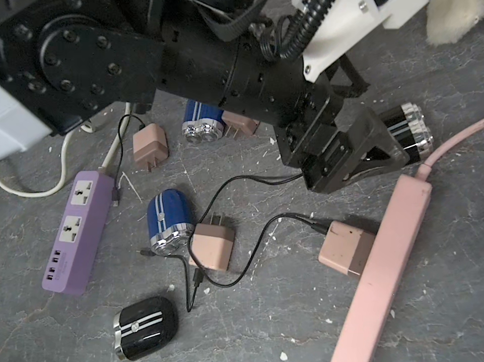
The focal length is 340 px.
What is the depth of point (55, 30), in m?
0.141
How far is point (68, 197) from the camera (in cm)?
52.8
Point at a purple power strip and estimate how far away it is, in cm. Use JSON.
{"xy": [72, 256], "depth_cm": 44.3}
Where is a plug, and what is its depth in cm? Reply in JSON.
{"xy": [347, 246], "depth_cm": 30.9}
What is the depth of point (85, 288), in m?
0.457
